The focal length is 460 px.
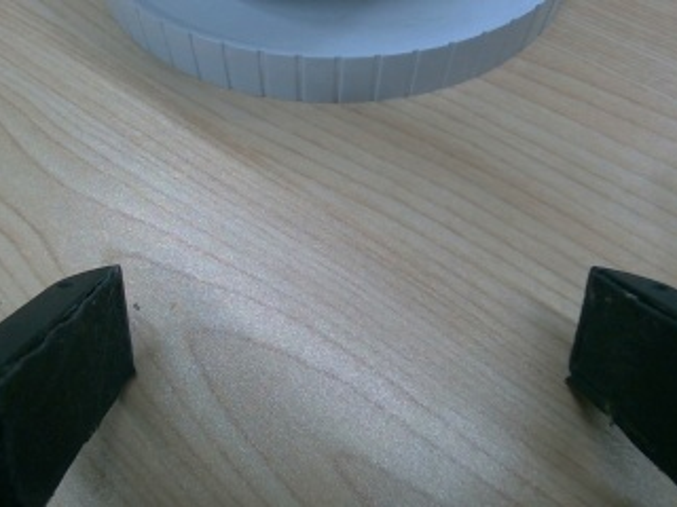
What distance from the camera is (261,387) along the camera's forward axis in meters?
0.093

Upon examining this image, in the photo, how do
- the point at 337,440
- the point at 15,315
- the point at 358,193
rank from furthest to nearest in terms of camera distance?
the point at 358,193
the point at 337,440
the point at 15,315

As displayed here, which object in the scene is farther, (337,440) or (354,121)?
(354,121)

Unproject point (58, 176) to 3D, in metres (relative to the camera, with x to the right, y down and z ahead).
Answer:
(-0.073, -0.020, 0.114)

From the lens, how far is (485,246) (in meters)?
0.111

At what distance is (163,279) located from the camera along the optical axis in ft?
0.337

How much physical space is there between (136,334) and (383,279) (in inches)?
2.20

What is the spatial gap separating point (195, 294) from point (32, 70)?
0.093 m

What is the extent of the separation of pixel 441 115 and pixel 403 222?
38mm

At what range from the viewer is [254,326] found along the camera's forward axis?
9.9 centimetres

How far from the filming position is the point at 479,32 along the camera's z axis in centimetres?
12.5

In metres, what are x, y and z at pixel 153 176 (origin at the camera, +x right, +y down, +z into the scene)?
(-0.048, -0.020, 0.116)

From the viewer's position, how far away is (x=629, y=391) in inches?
2.92

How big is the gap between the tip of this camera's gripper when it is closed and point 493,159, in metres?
0.051

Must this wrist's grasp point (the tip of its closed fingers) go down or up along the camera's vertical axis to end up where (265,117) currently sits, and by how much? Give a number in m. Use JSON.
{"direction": "up", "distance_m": 0.044}

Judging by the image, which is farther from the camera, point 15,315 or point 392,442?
point 392,442

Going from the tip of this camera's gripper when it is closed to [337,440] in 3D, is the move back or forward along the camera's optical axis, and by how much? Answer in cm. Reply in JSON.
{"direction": "back", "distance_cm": 2.3}

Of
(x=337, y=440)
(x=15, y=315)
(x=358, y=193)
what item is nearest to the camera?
(x=15, y=315)

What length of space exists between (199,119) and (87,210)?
1.52 inches

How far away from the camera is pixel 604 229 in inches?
4.51

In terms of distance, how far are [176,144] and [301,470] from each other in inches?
3.40

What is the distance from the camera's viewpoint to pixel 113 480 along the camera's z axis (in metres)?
0.084

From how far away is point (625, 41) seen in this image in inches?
5.78

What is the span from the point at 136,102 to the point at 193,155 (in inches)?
1.06

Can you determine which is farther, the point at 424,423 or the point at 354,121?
the point at 354,121

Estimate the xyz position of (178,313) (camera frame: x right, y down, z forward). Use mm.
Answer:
(-35, 13, 99)

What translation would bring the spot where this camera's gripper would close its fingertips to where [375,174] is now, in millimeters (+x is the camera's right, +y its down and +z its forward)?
(8, -27, 6)
